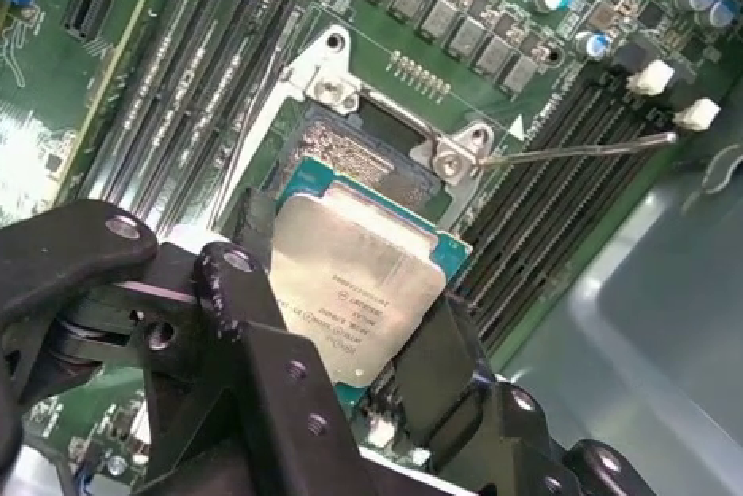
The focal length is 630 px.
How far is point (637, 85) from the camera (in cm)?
18.8
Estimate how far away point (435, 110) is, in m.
0.20
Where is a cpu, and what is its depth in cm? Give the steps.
Location: (356, 282)
Opposite edges: (275, 224), (415, 328)
Apparent span = sqrt((415 - 275)^2 + (328 - 224)^2) = 174 px
Real span: about 4.2 cm
Depth = focal length * real span / apparent span = 630 * 4.2 / 174 = 15.2 cm
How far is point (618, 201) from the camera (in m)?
0.22
